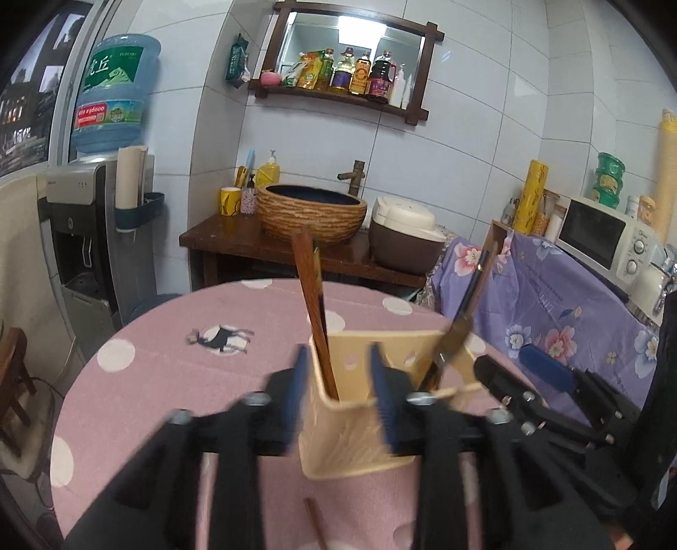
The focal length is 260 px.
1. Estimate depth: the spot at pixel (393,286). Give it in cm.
82.9 cm
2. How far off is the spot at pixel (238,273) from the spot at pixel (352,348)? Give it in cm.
77.3 cm
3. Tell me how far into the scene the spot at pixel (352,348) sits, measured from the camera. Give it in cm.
21.5 cm
